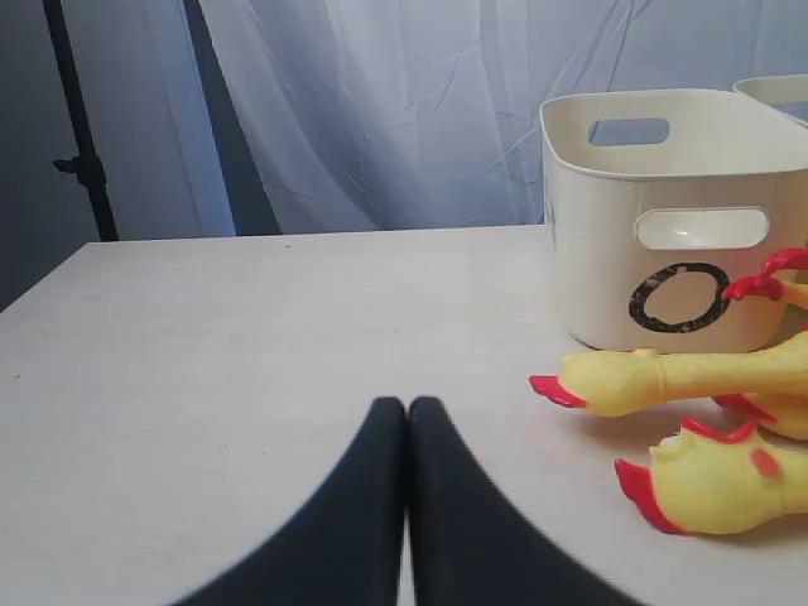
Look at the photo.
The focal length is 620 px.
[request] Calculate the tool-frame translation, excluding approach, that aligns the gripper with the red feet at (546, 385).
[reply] Right: 3.4 inches; down: 5.0 inches.
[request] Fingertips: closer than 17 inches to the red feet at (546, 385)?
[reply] Yes.
